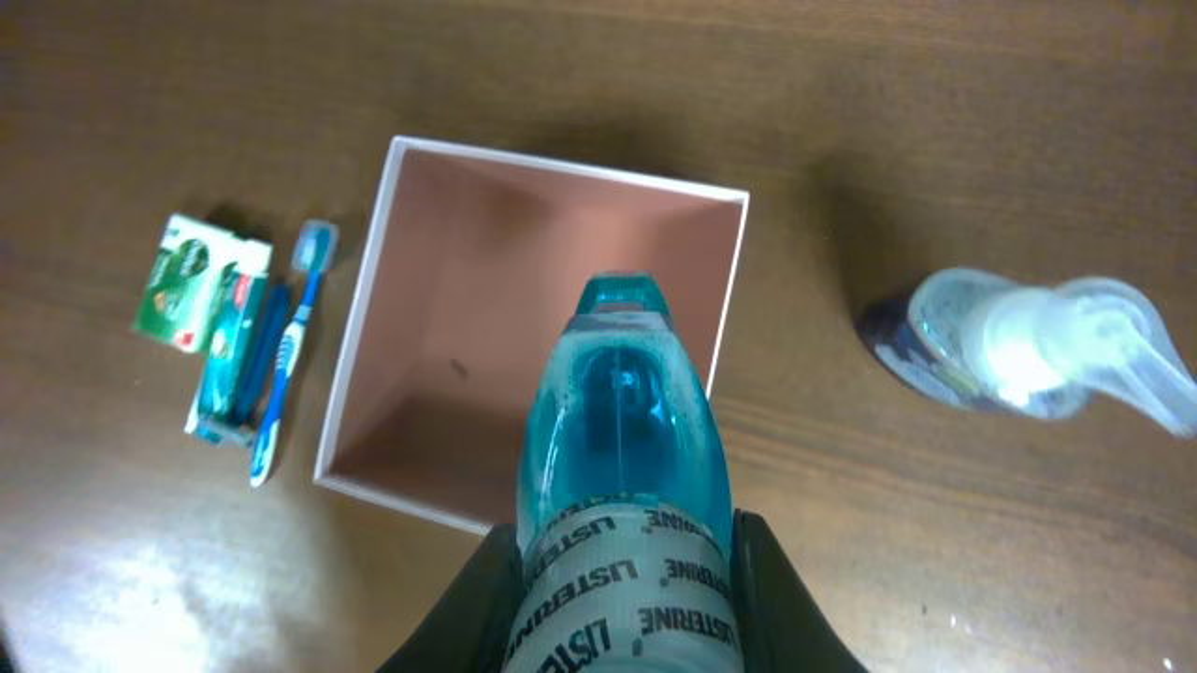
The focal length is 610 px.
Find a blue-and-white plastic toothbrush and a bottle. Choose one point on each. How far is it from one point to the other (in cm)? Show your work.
Blue-and-white plastic toothbrush: at (318, 236), depth: about 41.6 cm
Bottle: at (995, 344), depth: about 24.1 cm
Gap in the image plane: about 35.7 cm
Depth gap = 41.6 - 24.1 = 17.5 cm
Distance = sqrt(gap in the image plane^2 + depth gap^2) = sqrt(35.7^2 + 17.5^2) = 39.8 cm
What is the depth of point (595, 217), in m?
0.402
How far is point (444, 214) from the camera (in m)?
0.406
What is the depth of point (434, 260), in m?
0.406
